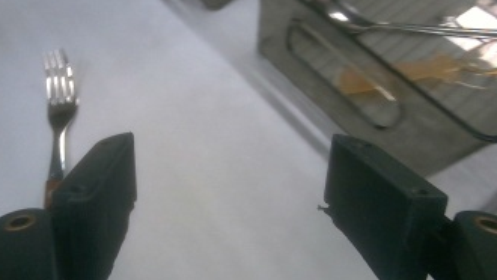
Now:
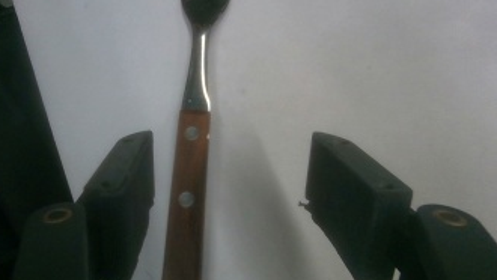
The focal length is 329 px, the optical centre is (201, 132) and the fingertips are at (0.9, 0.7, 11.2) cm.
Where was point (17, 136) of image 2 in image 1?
out of view
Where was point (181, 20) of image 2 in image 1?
[48, 128]
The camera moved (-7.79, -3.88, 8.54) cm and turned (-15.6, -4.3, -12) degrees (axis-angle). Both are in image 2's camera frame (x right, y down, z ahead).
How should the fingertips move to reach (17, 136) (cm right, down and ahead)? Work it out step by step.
Same point in image 1: out of view, so can't triangulate
Depth by eye ≈ 20.9 cm
Right of the camera = (x − centre x) × depth / focal length = (17 − 201) × 20.9 / 329 = -11.7 cm
Down from the camera = (y − centre y) × depth / focal length = (136 − 132) × 20.9 / 329 = 0.3 cm
Offset = (right, down, depth) − fingertips = (-11.7, 0.3, 20.9) − (0.9, 0.7, 11.2) = (-12.6, -0.4, 9.7) cm
If I closed now, would that point be between the fingertips? no
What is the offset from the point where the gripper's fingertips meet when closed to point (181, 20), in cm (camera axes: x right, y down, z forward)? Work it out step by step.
Same point in image 1: (48, 128)
Lens distortion: small
With the camera's turn undone = (48, 128) rotated by (15.6, 4.3, 12) degrees = (83, 7)
Shift in x = 83 − 181 = -98 px
Pixels from centre = 83 − 201 = -118 px
Depth = (focal length × move right − pixels from centre × move ahead) / shift = (329 × (-7.79) − (-118) × 8.54) / (-98) = (-2562.91 − (-1007.72)) / (-98) = -1555.19 / (-98) = 15.9 cm
Right of the camera = (x − centre x) × depth / focal length = (181 − 201) × 15.9 / 329 = -1.0 cm
Down from the camera = (y − centre y) × depth / focal length = (20 − 132) × 15.9 / 329 = -5.4 cm
Offset = (right, down, depth) − fingertips = (-1.0, -5.4, 15.9) − (0.9, 0.7, 11.2) = (-1.9, -6.1, 4.7) cm
If I closed now, would that point be between the fingertips? no
